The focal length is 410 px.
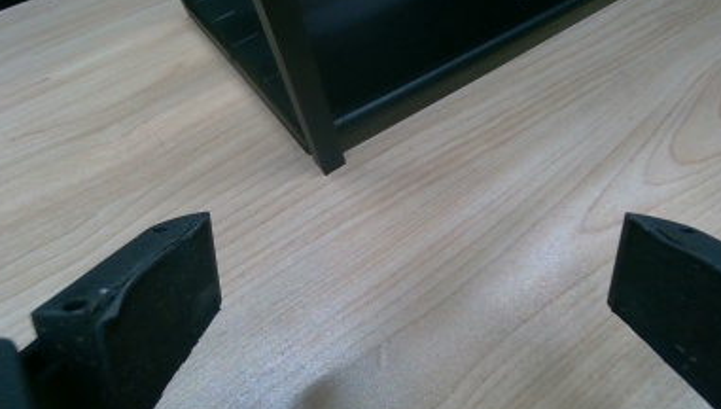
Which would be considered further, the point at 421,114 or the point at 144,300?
the point at 421,114

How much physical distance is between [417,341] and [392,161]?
9.5 centimetres

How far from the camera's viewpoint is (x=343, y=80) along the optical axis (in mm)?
238

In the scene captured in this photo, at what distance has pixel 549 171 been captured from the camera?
0.195 m

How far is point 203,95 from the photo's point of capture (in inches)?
11.22

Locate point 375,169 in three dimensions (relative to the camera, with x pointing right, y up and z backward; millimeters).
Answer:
(8, 18, -216)

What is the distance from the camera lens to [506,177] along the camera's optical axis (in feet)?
0.650

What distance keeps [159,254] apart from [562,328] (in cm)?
14.2

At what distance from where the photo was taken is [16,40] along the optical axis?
38.8cm

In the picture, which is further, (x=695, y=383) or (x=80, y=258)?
(x=80, y=258)

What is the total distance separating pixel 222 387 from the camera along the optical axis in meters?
0.162

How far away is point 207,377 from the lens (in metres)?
0.165

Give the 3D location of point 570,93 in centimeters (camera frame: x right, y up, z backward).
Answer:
(11.6, 6.1, -22.3)

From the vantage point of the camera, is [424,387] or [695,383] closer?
[695,383]

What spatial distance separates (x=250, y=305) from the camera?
182mm

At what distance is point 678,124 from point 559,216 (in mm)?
85

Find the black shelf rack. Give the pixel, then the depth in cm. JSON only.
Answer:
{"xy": [301, 82], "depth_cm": 18.2}
